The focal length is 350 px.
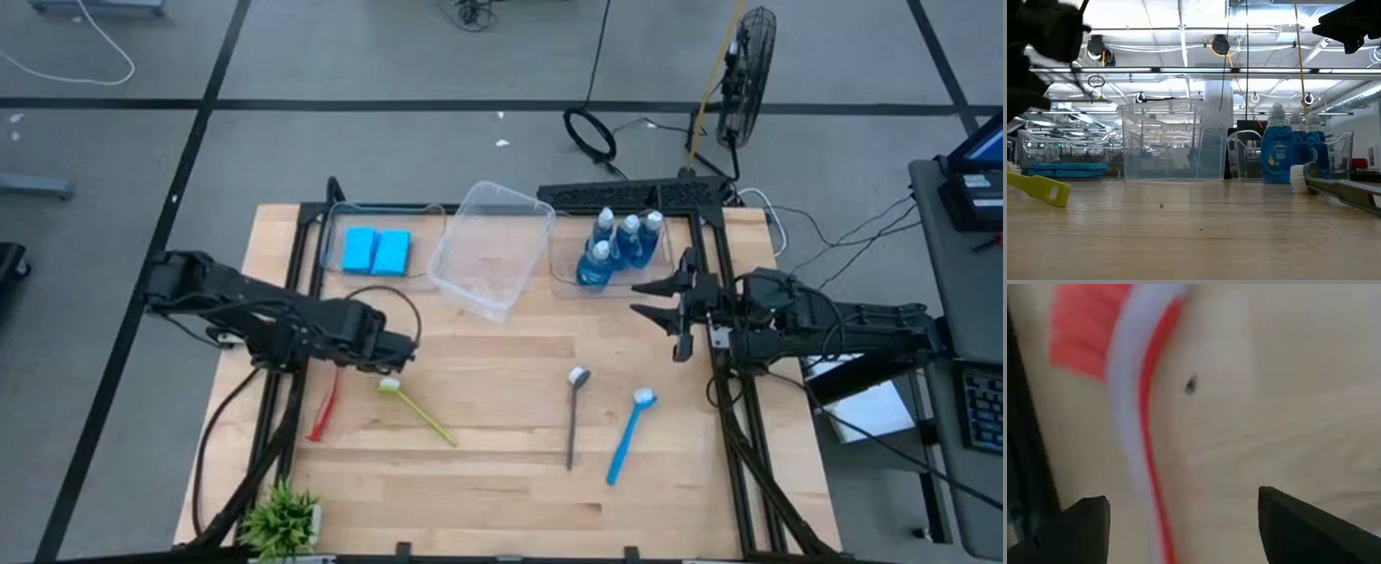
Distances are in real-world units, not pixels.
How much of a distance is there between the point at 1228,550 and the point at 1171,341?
112 millimetres

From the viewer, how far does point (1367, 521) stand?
0.167 meters

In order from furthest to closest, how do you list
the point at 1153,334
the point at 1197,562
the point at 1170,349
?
the point at 1197,562, the point at 1170,349, the point at 1153,334

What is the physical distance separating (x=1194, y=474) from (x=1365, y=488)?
7.8cm

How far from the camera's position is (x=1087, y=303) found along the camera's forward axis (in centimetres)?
15.1

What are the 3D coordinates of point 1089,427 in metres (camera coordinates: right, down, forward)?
(-0.058, 0.002, 0.189)

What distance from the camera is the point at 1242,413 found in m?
0.169

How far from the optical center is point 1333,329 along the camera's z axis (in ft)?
0.499

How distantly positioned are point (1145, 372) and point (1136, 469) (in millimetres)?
52

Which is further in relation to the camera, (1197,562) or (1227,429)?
(1197,562)

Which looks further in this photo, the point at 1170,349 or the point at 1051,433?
the point at 1051,433

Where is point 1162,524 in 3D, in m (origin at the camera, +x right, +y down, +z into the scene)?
(-0.017, 0.054, 0.182)

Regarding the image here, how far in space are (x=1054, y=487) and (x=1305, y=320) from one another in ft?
0.522

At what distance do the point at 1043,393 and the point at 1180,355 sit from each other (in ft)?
0.272

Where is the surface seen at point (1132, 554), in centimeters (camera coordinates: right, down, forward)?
(-3.7, 7.8, 20.2)

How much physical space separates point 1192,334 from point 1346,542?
0.118 meters

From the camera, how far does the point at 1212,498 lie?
18.2 centimetres

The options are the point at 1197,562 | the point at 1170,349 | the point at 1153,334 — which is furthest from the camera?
the point at 1197,562

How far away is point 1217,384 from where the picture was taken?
16.8 cm

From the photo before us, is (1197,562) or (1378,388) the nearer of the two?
(1378,388)

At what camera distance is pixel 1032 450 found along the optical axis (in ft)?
0.545

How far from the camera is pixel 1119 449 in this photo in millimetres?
187

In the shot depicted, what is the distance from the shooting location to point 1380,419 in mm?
156
